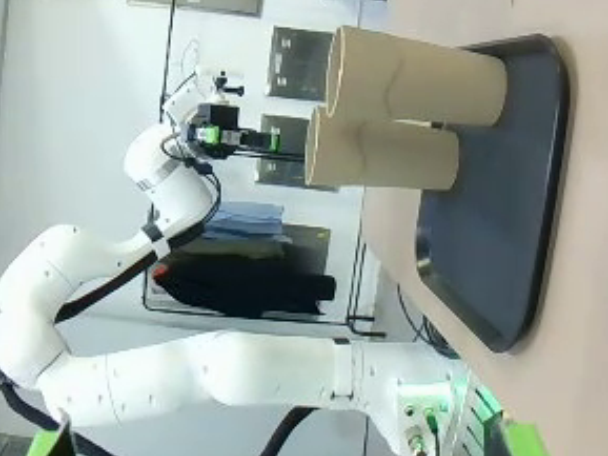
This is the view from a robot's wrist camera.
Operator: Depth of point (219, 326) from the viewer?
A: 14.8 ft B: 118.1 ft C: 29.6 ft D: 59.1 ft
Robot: A
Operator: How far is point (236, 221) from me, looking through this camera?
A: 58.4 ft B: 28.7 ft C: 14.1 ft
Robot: C
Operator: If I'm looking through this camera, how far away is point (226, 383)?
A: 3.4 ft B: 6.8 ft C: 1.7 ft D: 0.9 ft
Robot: A
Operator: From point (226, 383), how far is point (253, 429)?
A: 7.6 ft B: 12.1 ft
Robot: B
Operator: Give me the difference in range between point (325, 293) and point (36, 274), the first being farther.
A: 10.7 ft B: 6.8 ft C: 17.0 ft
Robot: A
